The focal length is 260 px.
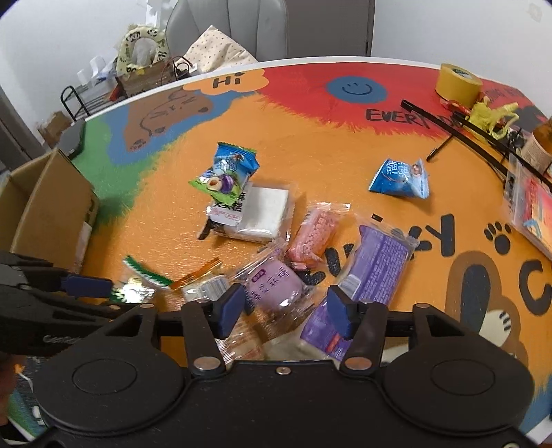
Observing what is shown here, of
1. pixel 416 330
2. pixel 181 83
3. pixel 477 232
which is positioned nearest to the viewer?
pixel 416 330

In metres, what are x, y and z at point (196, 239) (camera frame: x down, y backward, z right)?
(0.010, -0.240, -0.084)

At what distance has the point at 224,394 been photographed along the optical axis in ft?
0.152

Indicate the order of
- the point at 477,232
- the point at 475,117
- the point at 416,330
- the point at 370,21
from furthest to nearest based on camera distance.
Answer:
the point at 370,21 > the point at 475,117 > the point at 477,232 > the point at 416,330

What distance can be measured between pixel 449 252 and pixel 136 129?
46.9 cm

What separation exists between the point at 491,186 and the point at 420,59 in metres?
1.151

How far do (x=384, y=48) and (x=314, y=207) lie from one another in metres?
1.746

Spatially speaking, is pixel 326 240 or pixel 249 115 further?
pixel 249 115

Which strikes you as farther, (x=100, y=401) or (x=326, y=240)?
(x=326, y=240)

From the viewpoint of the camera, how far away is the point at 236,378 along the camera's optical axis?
0.171ft

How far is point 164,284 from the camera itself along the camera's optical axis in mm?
202

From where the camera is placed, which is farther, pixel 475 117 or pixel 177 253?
pixel 475 117

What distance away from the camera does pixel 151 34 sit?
3.465 feet

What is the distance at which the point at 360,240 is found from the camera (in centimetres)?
19.8

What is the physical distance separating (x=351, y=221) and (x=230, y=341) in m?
0.149

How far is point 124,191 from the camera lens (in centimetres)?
28.6

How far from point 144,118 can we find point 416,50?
1.306 meters

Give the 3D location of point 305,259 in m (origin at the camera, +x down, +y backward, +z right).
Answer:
(0.024, -0.200, 0.018)

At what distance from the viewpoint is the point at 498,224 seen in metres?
0.215

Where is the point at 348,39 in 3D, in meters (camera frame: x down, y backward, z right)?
(-1.407, -1.492, 0.485)

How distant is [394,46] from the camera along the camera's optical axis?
45.94 inches

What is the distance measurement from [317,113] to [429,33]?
1081mm

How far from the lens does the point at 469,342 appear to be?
5.5 cm
